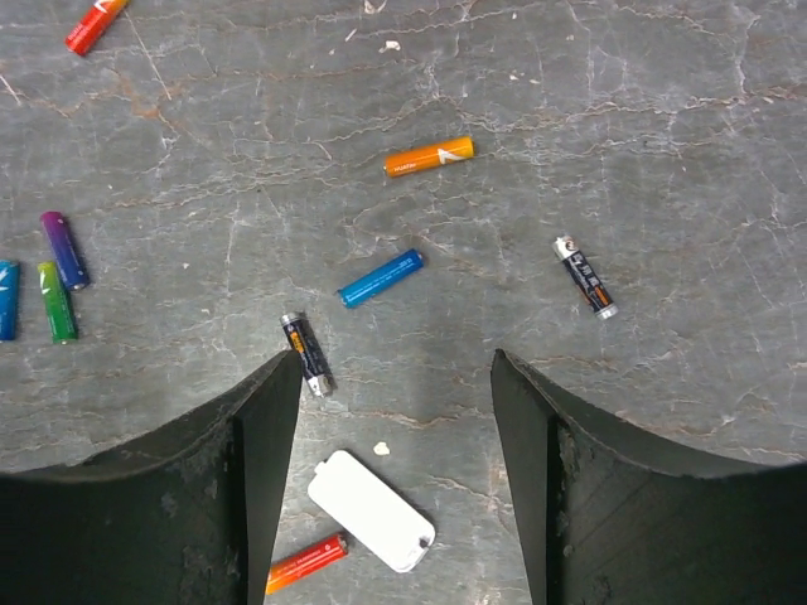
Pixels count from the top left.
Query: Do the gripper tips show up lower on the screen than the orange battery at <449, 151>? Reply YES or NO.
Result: YES.
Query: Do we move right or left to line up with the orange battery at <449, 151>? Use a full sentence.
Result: The orange battery at <449, 151> is positioned to the gripper's right.
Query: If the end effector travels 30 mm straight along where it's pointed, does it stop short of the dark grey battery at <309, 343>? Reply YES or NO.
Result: YES.
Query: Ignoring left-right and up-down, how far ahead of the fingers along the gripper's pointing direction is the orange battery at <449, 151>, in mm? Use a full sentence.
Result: Ignoring sideways offset, the orange battery at <449, 151> is ahead of the fingertips along the tool axis by 123 mm.
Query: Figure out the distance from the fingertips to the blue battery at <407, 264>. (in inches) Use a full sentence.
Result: From the end effector fingertips to the blue battery at <407, 264> it is 3.5 in.
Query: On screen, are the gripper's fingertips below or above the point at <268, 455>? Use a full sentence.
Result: The gripper's fingertips appear above the point at <268, 455> in the photo.
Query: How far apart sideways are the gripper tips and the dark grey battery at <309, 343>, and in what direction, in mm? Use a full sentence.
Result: I need to move sideways to line up with the dark grey battery at <309, 343>, and the move is 41 mm left.
